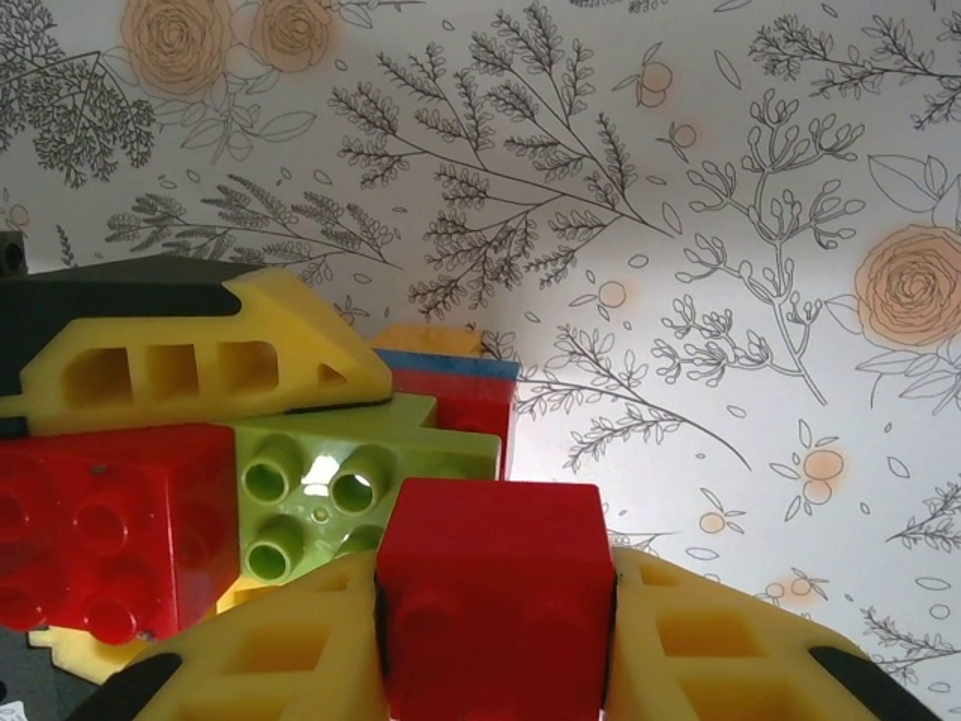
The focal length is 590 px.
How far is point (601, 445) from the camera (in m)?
0.208
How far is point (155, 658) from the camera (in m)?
0.063
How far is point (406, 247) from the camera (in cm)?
20.3
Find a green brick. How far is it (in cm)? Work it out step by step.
Location: (322, 473)
Endpoints: (239, 505), (497, 461)
Apparent size = sqrt((497 - 239)^2 + (505 - 461)^2) = 262 px
Real size: about 4.8 cm
Depth = focal length * real size / apparent size = 590 * 4.8 / 262 = 10.8 cm
